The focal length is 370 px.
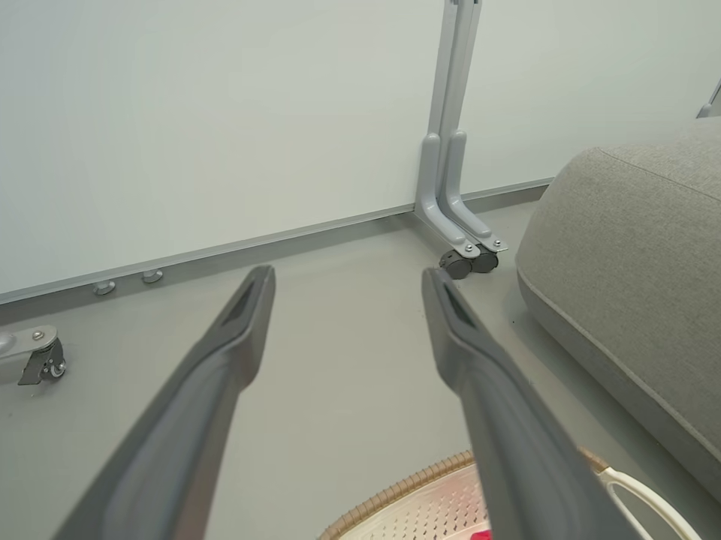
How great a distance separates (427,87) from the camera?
2.247 ft

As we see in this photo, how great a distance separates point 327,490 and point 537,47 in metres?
0.871

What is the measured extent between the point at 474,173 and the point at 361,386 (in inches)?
22.39

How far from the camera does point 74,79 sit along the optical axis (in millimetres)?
436

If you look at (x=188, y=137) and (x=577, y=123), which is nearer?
(x=188, y=137)

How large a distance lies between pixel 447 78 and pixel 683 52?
748mm

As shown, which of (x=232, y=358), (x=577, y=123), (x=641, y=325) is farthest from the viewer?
(x=577, y=123)

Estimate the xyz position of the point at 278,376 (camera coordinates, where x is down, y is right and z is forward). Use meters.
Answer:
(0.164, -0.126, 0.561)

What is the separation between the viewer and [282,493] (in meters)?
0.439

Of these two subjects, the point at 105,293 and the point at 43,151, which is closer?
the point at 43,151

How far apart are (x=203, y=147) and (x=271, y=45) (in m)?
0.187

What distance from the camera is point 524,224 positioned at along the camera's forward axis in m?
0.925

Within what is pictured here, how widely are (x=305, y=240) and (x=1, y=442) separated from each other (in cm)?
60.9

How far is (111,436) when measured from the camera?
1.547ft

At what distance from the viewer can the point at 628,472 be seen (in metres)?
0.481

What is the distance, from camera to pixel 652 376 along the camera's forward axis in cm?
43.3

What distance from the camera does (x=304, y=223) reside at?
2.418ft

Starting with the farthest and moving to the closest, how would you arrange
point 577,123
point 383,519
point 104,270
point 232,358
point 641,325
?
point 577,123 → point 104,270 → point 641,325 → point 383,519 → point 232,358

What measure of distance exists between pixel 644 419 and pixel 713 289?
0.205 metres

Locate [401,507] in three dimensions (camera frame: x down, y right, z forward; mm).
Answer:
(206, 35, 321)

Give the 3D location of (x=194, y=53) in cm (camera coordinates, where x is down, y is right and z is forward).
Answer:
(-30.6, -23.4, 48.5)

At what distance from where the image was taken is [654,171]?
41.8 cm

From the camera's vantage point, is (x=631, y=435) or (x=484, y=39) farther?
(x=484, y=39)
